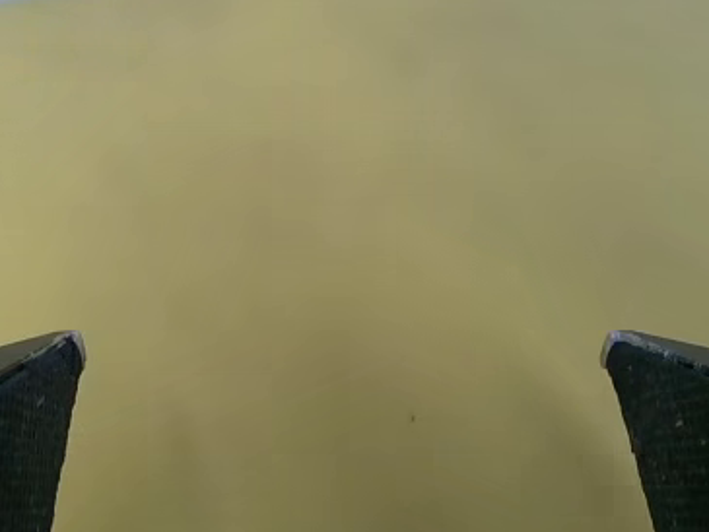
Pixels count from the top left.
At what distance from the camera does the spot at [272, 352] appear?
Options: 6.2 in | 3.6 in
6.2 in
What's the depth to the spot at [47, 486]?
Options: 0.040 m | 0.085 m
0.085 m
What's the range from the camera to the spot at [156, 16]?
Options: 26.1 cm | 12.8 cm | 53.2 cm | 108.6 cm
26.1 cm
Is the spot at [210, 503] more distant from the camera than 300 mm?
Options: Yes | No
No
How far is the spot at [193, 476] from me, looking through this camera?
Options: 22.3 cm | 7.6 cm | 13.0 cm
13.0 cm
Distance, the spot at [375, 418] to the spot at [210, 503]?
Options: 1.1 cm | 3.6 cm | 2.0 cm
3.6 cm
